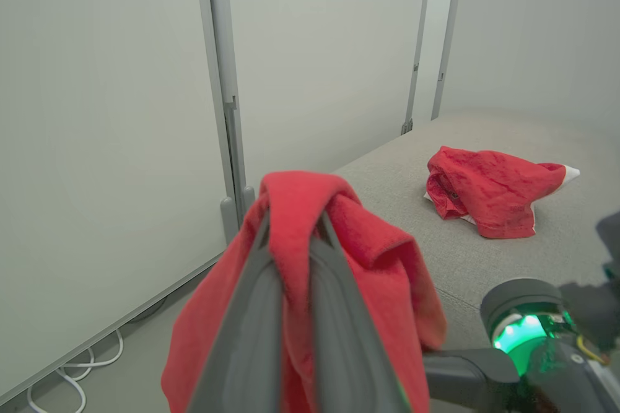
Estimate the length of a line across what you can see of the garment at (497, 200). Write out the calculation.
Real size ≈ 13.2 cm
Edges: (490, 237), (506, 154)
Size in the image = √((506 − 490)² + (237 − 154)²) = 85 px
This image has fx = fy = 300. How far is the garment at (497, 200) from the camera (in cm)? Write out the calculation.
Depth = focal length × real size ÷ size in the image = 300 × 13.2 ÷ 85 = 46.6 cm
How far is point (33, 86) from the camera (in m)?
0.451
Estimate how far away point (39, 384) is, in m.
0.608
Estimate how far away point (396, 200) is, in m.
0.549
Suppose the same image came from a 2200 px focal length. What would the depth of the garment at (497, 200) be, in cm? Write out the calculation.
Depth = focal length × real size ÷ size in the image = 2200 × 13.2 ÷ 85 = 341.6 cm
